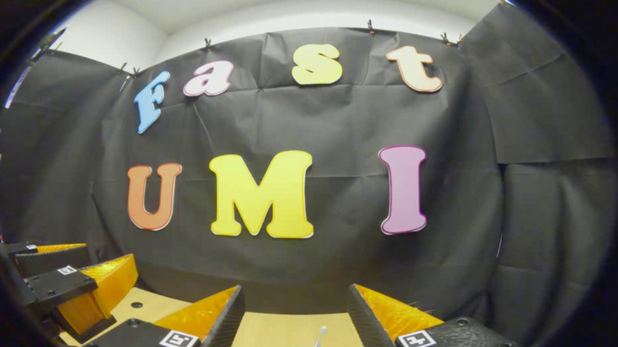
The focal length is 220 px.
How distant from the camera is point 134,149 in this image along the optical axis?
760 mm

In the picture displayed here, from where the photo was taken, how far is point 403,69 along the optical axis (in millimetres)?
768

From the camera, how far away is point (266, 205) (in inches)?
26.81

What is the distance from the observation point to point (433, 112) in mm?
693

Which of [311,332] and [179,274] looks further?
[179,274]

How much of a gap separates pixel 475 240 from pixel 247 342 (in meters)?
0.882

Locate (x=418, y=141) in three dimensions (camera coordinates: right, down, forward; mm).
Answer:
(381, -133, 675)

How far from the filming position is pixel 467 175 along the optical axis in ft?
2.058

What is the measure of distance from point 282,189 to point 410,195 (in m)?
0.418

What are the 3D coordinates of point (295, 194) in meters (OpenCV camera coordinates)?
(-0.042, 0.076, 0.679)

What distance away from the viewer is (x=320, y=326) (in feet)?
1.840

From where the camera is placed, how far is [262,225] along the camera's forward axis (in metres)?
0.674

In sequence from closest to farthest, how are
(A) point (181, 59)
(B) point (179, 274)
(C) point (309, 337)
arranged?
1. (C) point (309, 337)
2. (B) point (179, 274)
3. (A) point (181, 59)

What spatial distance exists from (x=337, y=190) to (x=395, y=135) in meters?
0.304

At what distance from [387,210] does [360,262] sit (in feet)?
0.707

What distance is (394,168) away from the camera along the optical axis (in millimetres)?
647

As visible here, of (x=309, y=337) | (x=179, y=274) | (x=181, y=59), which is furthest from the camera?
(x=181, y=59)

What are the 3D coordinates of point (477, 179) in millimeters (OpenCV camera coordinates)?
(636, 3, 619)

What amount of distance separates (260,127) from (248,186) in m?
0.245

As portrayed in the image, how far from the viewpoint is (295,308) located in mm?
637

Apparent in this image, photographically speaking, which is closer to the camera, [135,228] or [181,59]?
[135,228]

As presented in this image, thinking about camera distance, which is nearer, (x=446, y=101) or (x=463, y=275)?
(x=463, y=275)

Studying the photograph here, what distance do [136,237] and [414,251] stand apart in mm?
1125
